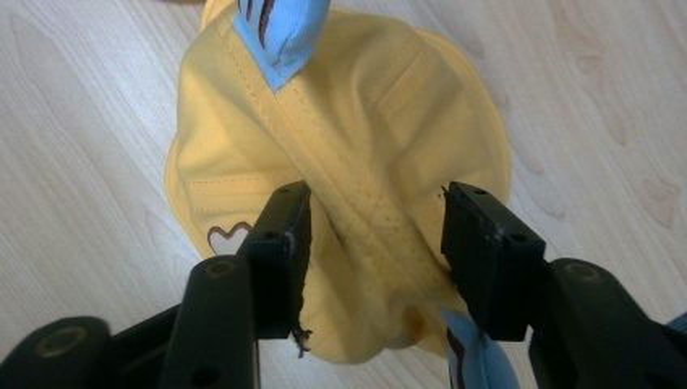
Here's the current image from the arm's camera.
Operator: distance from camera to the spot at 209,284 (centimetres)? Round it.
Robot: Roughly 6 centimeters from the viewpoint.
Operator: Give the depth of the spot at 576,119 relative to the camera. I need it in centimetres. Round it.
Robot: 22 centimeters.
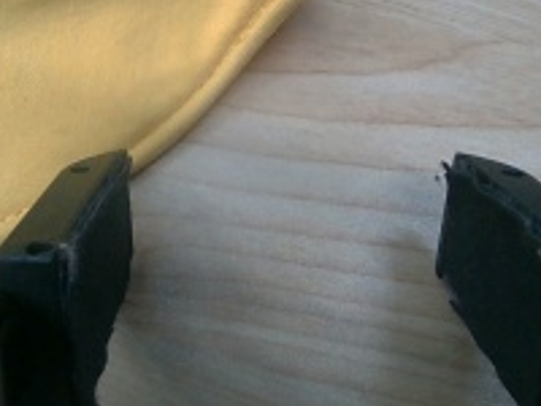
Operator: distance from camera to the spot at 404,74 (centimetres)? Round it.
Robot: Roughly 13 centimeters from the viewpoint.
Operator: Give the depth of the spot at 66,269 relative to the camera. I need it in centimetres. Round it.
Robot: 7 centimeters.
